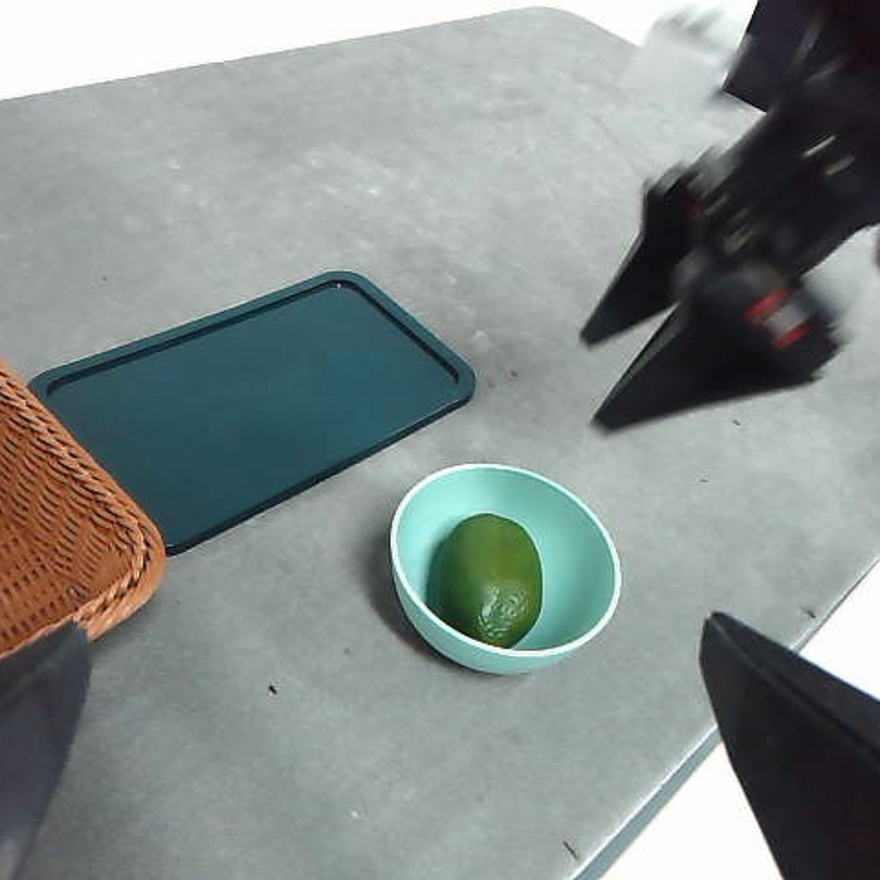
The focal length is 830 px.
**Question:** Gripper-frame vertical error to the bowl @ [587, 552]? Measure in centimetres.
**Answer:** Move 14.4 cm down.

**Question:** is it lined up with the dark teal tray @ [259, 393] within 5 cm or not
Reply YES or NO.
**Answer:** NO

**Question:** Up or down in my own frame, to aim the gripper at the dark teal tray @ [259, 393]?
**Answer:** Go down.

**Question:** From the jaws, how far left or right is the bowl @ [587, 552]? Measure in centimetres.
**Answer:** Maybe 10.2 cm right.

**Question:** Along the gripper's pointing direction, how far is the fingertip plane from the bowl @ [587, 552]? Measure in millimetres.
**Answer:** The bowl @ [587, 552]: 298 mm.

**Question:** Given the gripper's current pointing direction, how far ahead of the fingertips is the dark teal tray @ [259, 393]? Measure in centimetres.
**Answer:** That'd be 42.4 cm.

